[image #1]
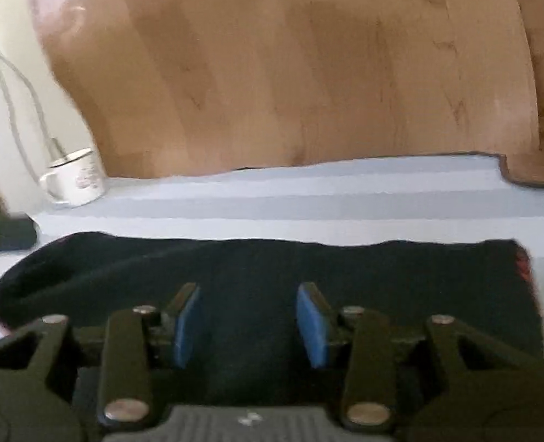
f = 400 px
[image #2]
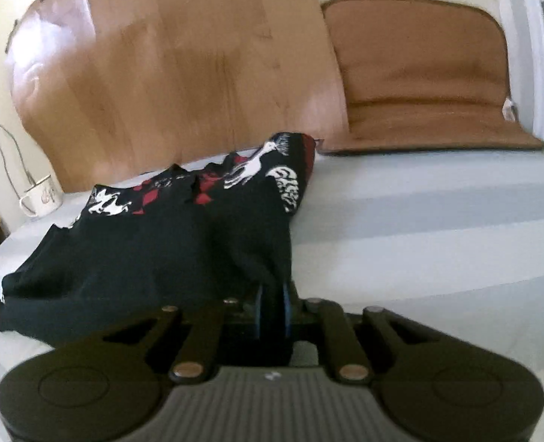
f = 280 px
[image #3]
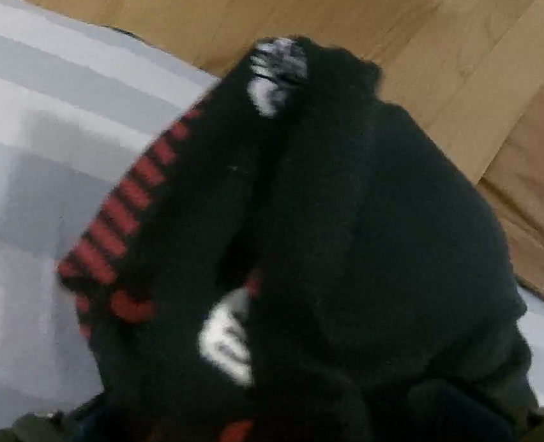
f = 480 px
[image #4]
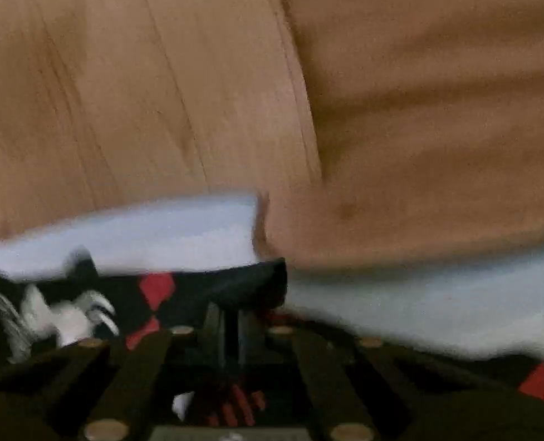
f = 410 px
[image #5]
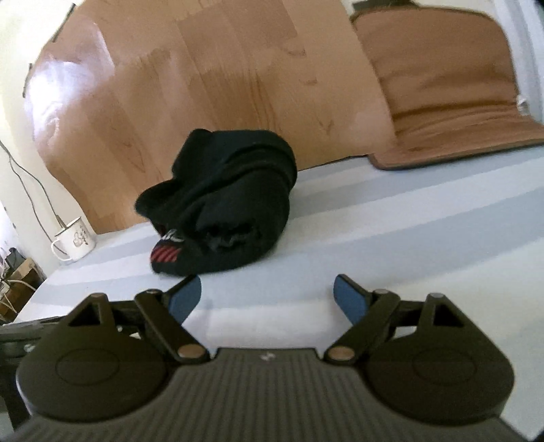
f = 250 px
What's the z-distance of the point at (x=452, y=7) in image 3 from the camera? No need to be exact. 17 in
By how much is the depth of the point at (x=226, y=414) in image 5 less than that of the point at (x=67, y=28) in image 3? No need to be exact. 12 in
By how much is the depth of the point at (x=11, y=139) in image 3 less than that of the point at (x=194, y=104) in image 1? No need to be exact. 17 in
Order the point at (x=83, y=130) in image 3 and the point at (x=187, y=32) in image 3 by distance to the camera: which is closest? the point at (x=83, y=130) in image 3
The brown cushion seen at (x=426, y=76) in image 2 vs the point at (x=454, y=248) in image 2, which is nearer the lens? the point at (x=454, y=248) in image 2
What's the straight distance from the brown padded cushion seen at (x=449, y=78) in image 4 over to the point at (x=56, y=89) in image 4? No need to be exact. 13 in
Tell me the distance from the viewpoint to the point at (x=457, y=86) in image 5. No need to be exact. 11 in
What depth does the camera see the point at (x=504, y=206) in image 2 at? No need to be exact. 7 in
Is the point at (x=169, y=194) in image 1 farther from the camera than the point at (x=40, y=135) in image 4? yes
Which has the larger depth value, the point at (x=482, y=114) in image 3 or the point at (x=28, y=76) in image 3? the point at (x=482, y=114) in image 3
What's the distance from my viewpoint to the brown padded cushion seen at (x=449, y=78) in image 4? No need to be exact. 12 in
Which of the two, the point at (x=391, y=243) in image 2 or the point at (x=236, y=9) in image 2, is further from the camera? the point at (x=236, y=9) in image 2
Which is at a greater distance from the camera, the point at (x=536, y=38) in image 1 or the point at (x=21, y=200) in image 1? the point at (x=21, y=200) in image 1
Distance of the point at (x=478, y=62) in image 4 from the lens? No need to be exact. 12 in
